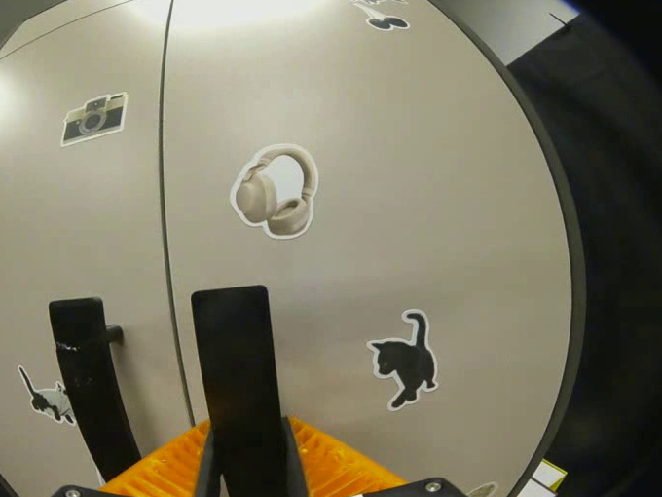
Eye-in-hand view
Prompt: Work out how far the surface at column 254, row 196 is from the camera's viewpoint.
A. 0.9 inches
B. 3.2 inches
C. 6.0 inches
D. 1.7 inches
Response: C

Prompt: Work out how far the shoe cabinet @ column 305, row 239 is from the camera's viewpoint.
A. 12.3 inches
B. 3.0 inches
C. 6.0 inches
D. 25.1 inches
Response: C

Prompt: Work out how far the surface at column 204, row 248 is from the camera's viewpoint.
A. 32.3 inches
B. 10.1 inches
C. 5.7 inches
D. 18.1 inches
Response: C

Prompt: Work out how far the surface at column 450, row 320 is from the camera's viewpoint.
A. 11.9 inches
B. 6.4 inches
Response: B

